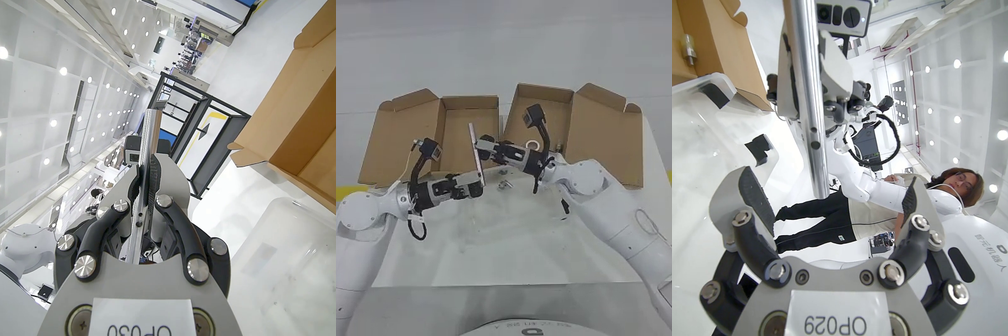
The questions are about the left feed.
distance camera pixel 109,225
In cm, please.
7.5 centimetres
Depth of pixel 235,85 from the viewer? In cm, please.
267.9 centimetres
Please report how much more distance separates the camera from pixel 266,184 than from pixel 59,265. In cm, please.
31.6 centimetres
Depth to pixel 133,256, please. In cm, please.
12.9 centimetres
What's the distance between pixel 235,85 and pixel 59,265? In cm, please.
323.2 centimetres
